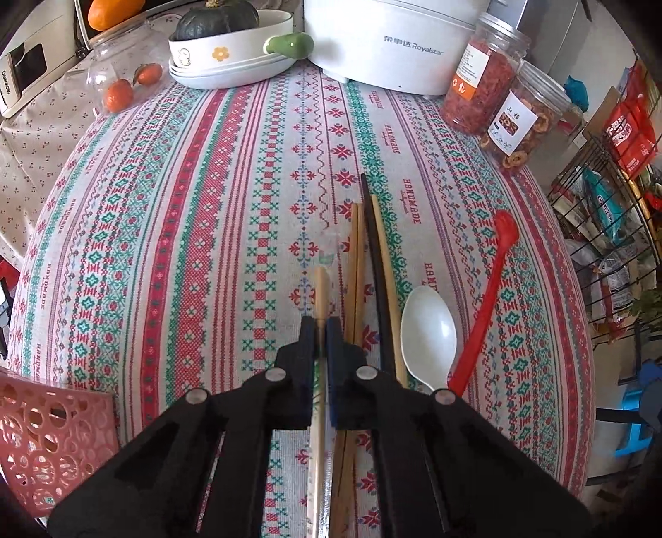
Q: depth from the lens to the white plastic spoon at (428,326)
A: Approximately 4.9 inches.
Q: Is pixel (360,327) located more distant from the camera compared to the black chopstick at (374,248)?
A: Nope.
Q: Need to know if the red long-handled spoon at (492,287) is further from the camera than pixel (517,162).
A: Nope.
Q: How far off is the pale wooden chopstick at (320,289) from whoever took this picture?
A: Approximately 5.4 inches.
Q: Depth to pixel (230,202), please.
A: Approximately 6.4 inches.
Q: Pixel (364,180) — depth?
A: Approximately 7.0 inches.
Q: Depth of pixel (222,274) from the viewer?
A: Approximately 5.5 inches.
